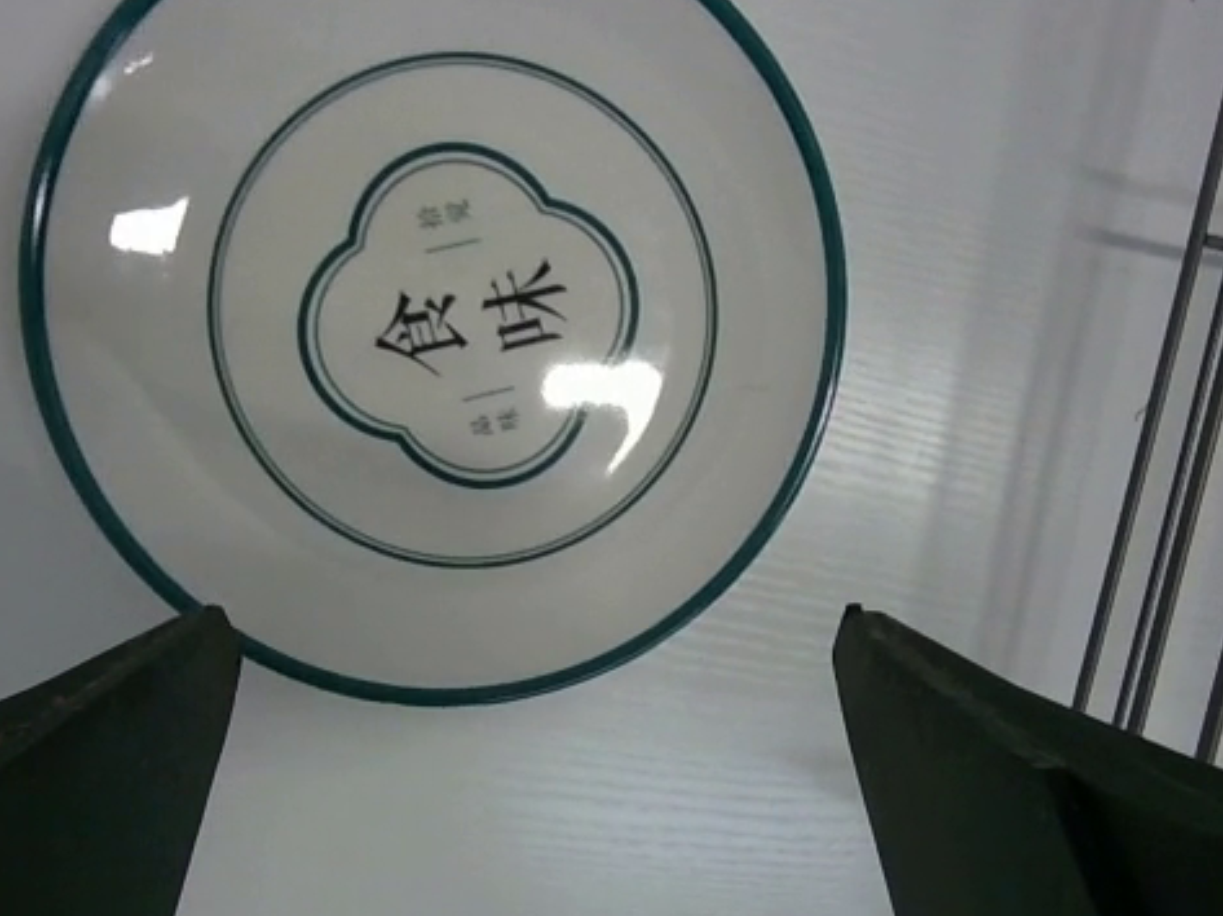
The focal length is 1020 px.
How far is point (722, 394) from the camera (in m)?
0.246
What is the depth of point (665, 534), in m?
0.248
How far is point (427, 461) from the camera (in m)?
0.238
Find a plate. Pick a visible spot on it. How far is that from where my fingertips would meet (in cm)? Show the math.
Where the fingertips would meet: at (529, 632), depth ≈ 14.9 cm
Plate: at (430, 244), depth ≈ 22.9 cm
Ahead = object depth - fingertip depth = 22.9 - 14.9 = 8.0 cm
Right of the fingertips ≈ -2.6 cm
Down from the fingertips ≈ -7.8 cm
Distance = √(ahead² + right² + down²) = √(8.0² + (-2.6)² + (-7.8)²) = 11.5 cm
